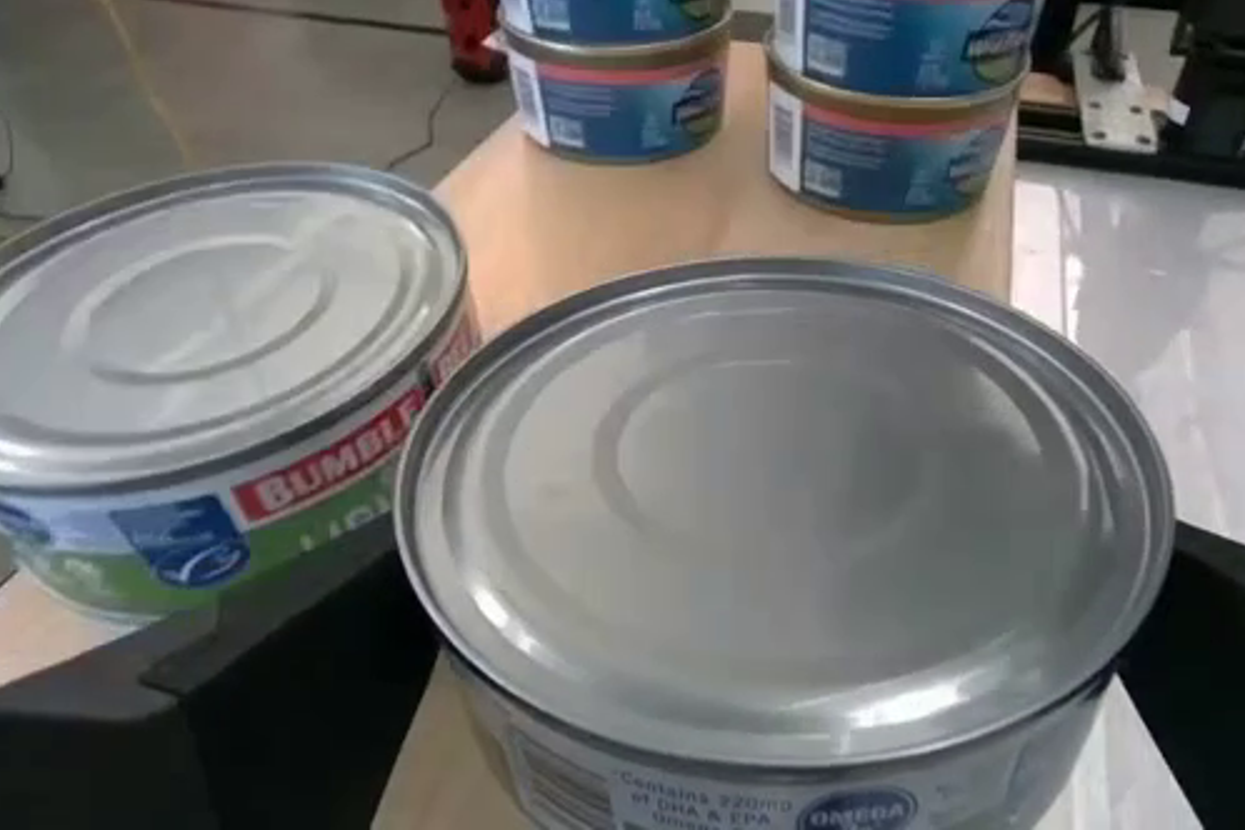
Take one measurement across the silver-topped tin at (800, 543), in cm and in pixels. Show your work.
Physical size ≈ 7.9 cm
Opposite edges: (398, 543), (1171, 543)
Size in pixels = 1171 - 398 = 773 px
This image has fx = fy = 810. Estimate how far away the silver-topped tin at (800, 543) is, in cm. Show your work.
Distance = focal length * physical size / size in pixels = 810 * 7.9 / 773 = 8.3 cm
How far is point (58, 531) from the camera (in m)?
0.117
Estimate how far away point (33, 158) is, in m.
2.326
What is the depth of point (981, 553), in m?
0.082
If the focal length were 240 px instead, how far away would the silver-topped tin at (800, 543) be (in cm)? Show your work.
Distance = focal length * physical size / size in pixels = 240 * 7.9 / 773 = 2.5 cm
